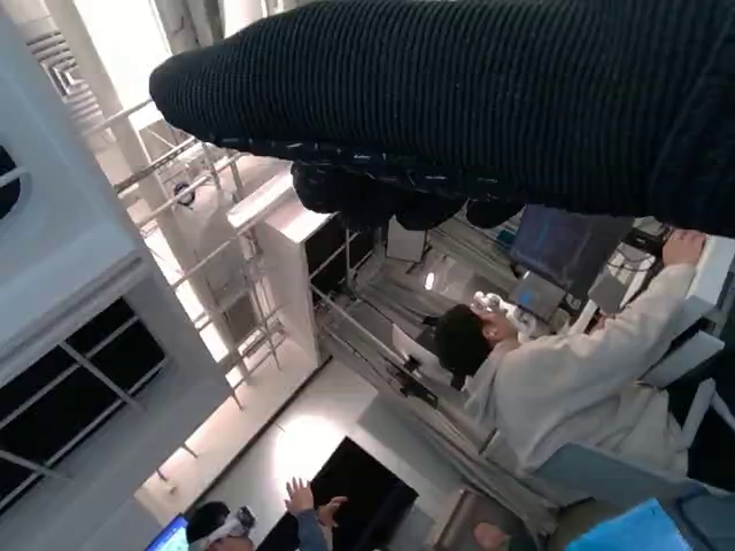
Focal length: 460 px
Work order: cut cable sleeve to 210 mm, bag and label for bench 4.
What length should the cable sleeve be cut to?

210 mm

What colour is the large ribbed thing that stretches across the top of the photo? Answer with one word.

Black

Estimate depth: the spot at pixel column 442, row 114.

6.6 cm

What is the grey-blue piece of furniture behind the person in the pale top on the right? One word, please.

Chair

Please give distance of the spot at pixel column 442, row 114 from the glove at pixel column 482, row 105.

0.6 cm

Please report the distance between the lens and the glove at pixel column 482, row 105.

6.3 cm

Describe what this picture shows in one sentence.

A tilted view of a bright indoor workspace, with a person in a pale top at a cluttered desk, another person with raised hands near the bottom, and a dark ribbed shape across the top.

